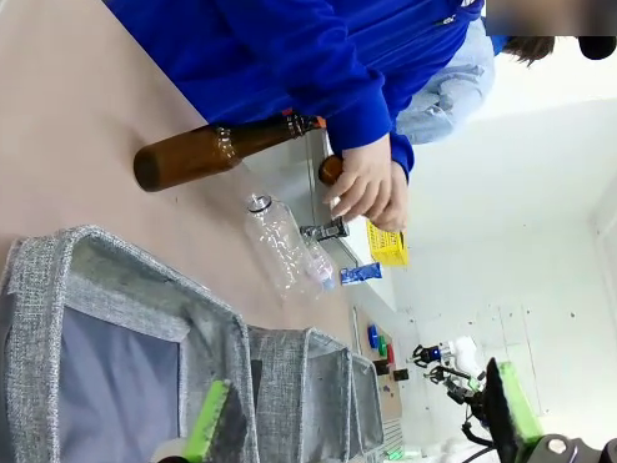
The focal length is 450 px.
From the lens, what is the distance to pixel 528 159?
8.110ft

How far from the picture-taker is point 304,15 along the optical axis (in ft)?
1.52

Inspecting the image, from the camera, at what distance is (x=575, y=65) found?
69.32 inches

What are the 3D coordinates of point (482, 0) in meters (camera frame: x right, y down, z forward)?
(0.264, -0.368, 0.608)

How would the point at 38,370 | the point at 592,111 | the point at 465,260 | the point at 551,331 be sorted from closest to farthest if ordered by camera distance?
1. the point at 38,370
2. the point at 592,111
3. the point at 551,331
4. the point at 465,260

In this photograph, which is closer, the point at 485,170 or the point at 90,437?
the point at 90,437

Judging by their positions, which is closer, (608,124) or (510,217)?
(608,124)

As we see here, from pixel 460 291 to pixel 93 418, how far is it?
340.4 cm

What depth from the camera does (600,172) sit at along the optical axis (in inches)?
99.65

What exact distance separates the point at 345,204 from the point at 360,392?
2.254 ft

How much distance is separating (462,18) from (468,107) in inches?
23.69

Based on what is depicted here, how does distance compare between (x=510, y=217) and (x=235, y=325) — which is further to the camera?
(x=510, y=217)

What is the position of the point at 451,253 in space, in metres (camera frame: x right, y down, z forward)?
(1.159, 0.175, 3.542)

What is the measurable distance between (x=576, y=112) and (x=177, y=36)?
2202mm

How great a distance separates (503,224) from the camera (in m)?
3.28

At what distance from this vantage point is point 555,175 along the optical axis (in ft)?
8.55

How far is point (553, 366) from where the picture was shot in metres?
2.99

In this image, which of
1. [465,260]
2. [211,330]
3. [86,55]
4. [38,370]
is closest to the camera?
[38,370]

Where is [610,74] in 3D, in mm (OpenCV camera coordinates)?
(1455, -806, 1776)

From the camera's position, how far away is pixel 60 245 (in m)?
0.26

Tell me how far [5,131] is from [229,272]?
15.83 inches

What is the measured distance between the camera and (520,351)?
311.8 cm

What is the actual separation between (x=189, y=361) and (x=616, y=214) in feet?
10.54
